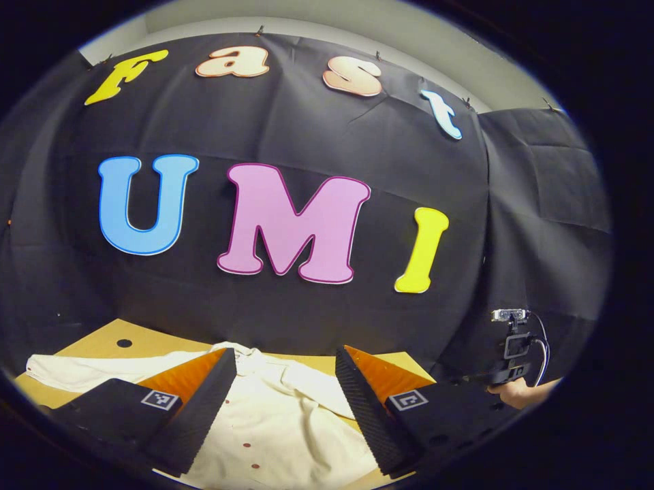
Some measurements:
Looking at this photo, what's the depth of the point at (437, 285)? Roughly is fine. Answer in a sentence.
Judging by eye, the point at (437, 285) is 69 cm from the camera.

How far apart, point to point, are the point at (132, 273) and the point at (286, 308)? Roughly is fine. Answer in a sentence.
A string stretched from the point at (132, 273) to the point at (286, 308) would measure 50 cm.

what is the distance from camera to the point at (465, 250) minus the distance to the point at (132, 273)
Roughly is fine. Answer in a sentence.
The depth gap between the point at (132, 273) and the farther point at (465, 250) is 24 cm.

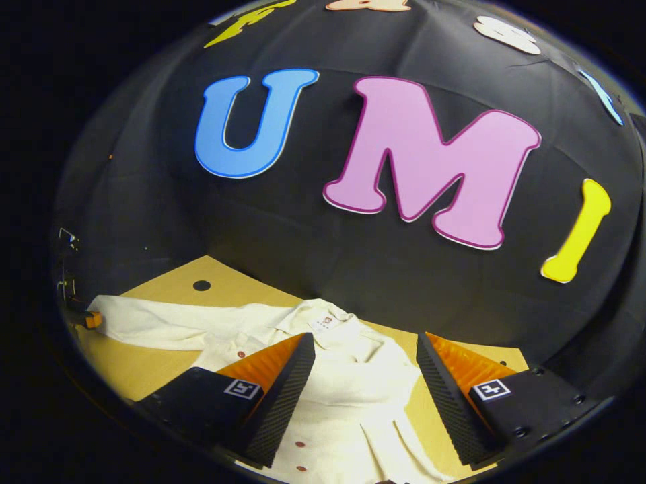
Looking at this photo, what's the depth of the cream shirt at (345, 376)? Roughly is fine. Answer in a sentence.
Judging by eye, the cream shirt at (345, 376) is 33 cm from the camera.

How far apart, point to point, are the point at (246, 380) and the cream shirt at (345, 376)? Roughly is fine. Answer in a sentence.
A string stretched from the point at (246, 380) to the cream shirt at (345, 376) would measure 34 cm.

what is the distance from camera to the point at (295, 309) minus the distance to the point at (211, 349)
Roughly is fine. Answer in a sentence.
The depth gap between the point at (211, 349) and the farther point at (295, 309) is 20 cm.

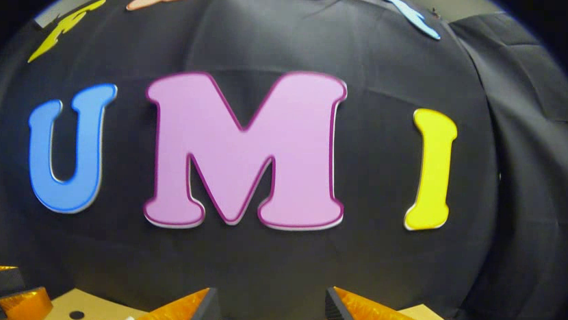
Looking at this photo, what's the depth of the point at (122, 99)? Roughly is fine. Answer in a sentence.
Judging by eye, the point at (122, 99) is 32 cm from the camera.

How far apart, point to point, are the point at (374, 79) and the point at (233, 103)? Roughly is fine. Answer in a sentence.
A string stretched from the point at (374, 79) to the point at (233, 103) would measure 28 cm.

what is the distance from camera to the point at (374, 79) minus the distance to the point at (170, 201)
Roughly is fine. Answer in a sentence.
The depth gap between the point at (170, 201) and the farther point at (374, 79) is 7 cm.

